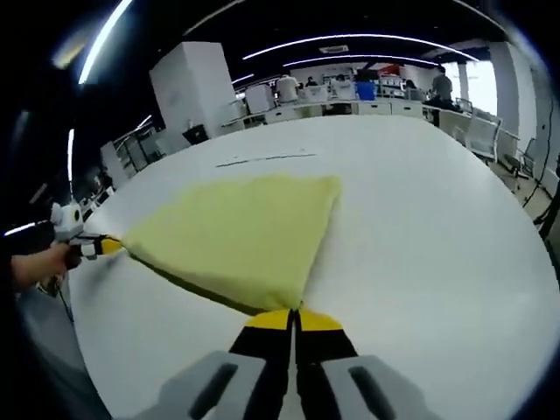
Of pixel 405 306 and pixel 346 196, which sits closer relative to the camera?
pixel 405 306

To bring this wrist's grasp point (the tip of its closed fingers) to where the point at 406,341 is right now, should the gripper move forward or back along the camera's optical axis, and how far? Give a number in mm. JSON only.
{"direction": "back", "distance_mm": 39}

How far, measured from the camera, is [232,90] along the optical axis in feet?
8.662

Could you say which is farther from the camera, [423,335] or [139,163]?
[139,163]

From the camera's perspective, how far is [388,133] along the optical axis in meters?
0.449

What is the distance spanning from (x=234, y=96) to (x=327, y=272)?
3662 mm

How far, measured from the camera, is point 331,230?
0.626 ft

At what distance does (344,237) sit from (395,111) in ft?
7.317

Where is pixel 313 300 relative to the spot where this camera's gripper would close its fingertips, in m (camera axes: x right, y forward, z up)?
(0.007, 0.006, -0.005)

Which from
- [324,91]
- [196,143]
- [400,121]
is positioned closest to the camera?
[400,121]

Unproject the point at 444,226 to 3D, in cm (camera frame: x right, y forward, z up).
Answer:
(17.5, 15.4, -0.3)

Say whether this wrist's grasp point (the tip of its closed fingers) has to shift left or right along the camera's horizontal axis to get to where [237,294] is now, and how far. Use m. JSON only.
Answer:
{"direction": "left", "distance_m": 0.054}

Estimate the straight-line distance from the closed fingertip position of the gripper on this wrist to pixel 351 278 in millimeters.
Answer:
43

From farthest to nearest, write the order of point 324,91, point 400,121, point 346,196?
point 324,91
point 400,121
point 346,196

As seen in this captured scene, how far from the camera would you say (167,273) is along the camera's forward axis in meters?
0.187

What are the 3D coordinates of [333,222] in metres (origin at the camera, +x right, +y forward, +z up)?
(0.048, 0.200, 0.001)

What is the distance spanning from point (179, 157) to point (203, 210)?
926mm

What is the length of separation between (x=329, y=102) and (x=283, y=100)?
2.389m

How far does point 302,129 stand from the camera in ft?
2.097

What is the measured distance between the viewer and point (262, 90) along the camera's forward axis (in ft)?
6.287

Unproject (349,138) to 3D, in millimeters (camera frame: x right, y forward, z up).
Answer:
(162, 445, 230)

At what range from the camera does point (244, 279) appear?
0.142 meters

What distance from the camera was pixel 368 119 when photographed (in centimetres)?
64.3

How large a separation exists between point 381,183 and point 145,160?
7.045 meters

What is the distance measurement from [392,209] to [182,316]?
0.836 feet

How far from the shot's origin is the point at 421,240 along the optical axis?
0.151m

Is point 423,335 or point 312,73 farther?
point 312,73
